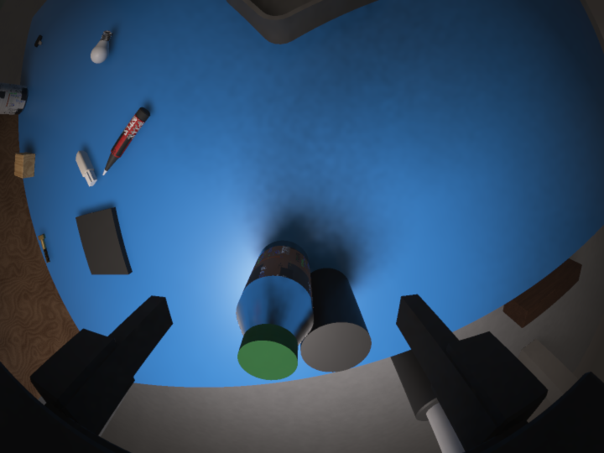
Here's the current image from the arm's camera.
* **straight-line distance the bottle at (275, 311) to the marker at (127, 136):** 21.4cm
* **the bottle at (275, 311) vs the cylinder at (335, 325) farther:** the cylinder
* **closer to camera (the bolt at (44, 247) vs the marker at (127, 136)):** the marker
